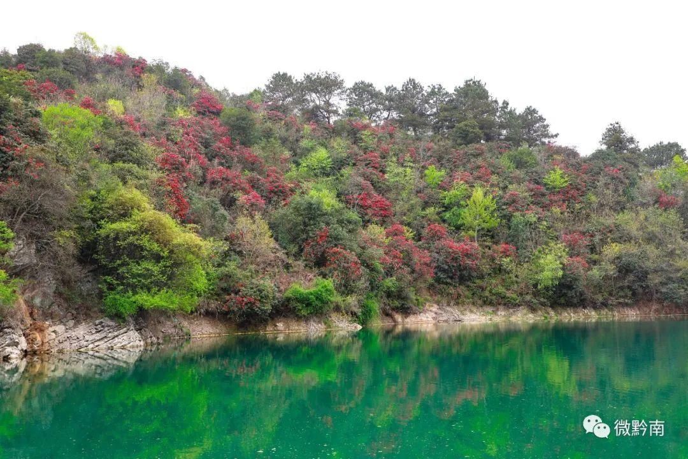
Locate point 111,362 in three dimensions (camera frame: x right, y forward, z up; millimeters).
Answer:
(-10219, 23484, -5846)

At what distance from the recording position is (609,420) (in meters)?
14.6

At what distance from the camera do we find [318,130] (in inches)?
2598

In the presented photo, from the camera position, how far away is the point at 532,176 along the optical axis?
6350 centimetres

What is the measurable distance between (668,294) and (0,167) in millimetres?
56707

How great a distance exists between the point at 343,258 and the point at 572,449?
28509 millimetres

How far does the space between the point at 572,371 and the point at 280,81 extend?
203ft

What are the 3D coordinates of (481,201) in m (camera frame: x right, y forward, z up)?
(14.53, 56.22, 2.92)

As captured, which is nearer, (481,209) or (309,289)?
(309,289)

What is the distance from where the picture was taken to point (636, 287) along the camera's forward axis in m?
53.7

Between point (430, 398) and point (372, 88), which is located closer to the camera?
point (430, 398)

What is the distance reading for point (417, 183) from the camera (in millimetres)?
61094

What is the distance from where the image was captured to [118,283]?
28.1 meters

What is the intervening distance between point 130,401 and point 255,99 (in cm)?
5933

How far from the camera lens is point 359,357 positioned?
2622 cm

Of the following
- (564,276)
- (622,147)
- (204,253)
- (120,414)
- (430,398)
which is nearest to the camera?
(120,414)

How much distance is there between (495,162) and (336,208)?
2993 cm

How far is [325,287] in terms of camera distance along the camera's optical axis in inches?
1476

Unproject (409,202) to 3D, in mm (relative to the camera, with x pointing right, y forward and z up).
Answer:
(6983, 57062, 2895)

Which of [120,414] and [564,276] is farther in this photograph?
[564,276]

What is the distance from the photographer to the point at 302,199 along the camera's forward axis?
1625 inches

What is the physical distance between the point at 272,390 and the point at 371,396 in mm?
3475

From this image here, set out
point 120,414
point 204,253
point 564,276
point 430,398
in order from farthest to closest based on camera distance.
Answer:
1. point 564,276
2. point 204,253
3. point 430,398
4. point 120,414
